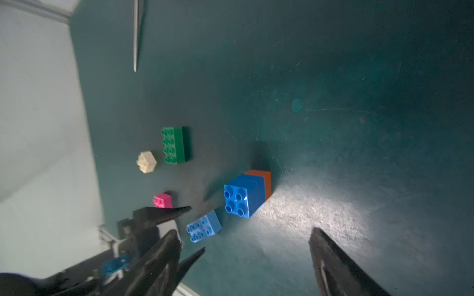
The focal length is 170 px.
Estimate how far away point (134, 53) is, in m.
0.37
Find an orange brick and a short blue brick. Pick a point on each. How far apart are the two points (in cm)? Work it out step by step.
Orange brick: at (264, 174), depth ~ 21.9 cm
Short blue brick: at (206, 226), depth ~ 28.3 cm
Difference across the image ~ 12.9 cm
Depth difference = 28.3 - 21.9 = 6.4 cm
Straight-line distance = sqrt(difference across the image**2 + depth difference**2) = sqrt(12.9**2 + 6.4**2) = 14.4 cm
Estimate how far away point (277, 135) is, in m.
0.21
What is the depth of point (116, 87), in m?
0.46
